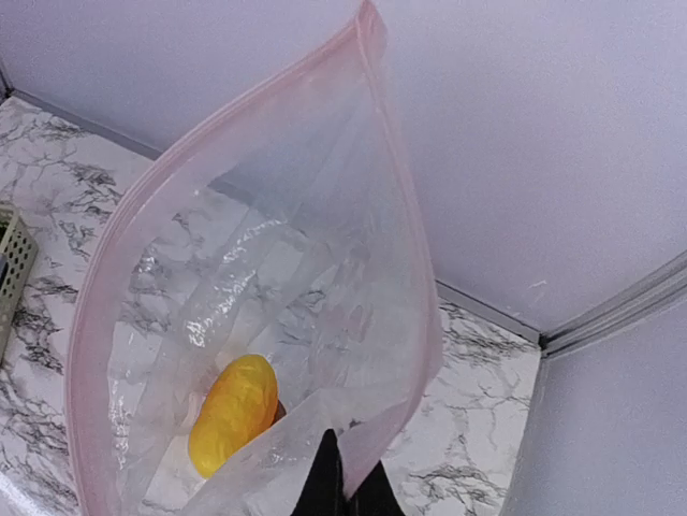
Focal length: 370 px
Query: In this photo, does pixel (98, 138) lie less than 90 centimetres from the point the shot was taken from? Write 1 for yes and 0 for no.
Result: 1
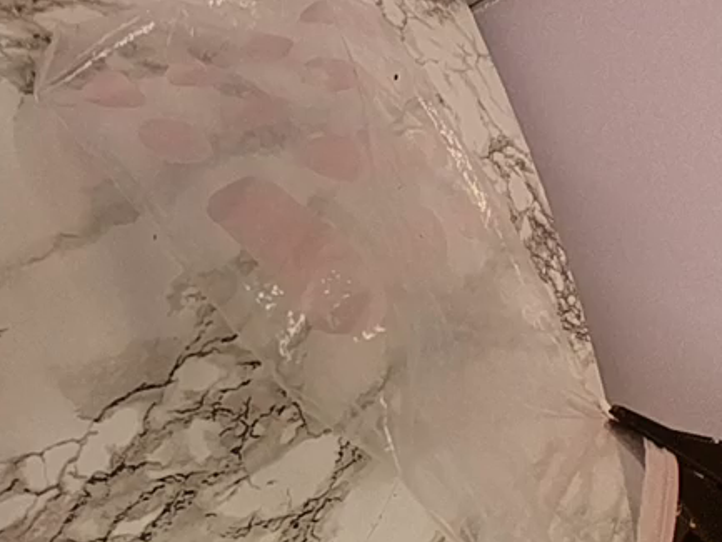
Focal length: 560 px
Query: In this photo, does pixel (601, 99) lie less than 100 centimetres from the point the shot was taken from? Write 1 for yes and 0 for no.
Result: 1
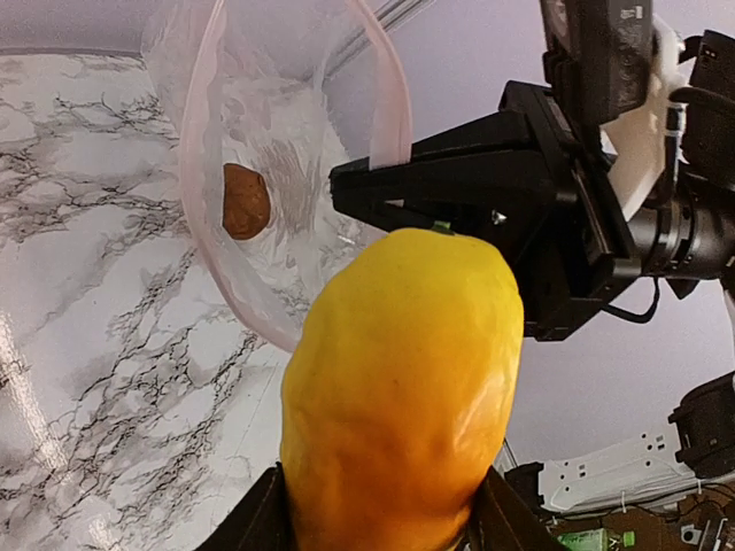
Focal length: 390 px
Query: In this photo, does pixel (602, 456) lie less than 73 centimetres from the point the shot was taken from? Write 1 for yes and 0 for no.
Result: 1
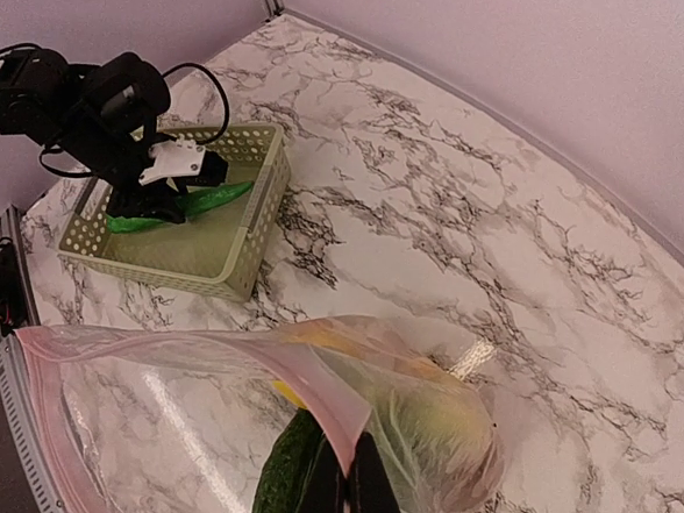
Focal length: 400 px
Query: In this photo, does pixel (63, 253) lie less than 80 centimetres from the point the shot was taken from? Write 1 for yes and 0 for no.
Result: 1
